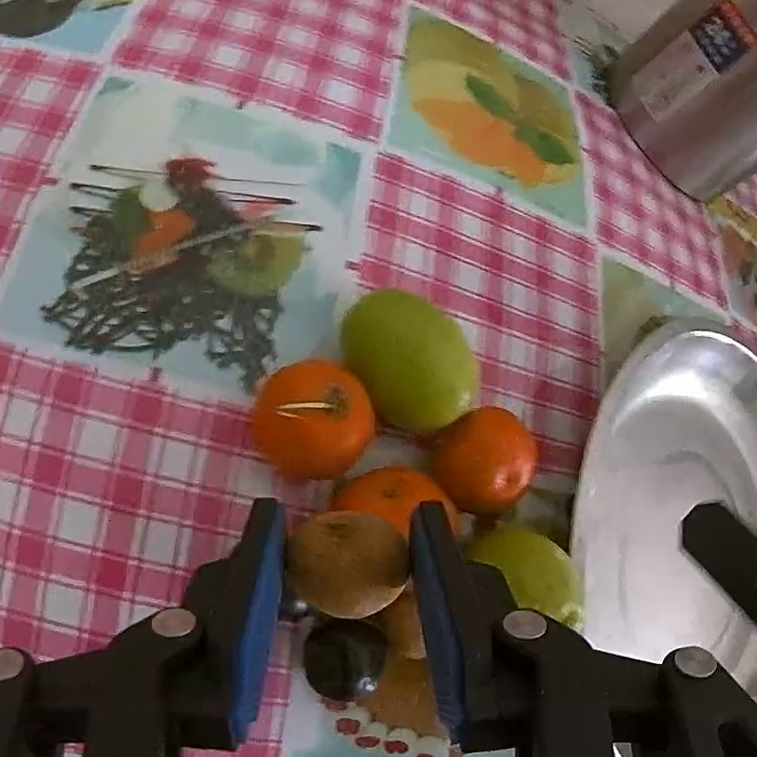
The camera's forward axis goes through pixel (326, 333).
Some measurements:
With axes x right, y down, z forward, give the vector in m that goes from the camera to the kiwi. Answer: (0.001, 0.041, 0.112)
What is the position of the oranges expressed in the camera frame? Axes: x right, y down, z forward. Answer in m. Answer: (-0.008, 0.016, 0.162)
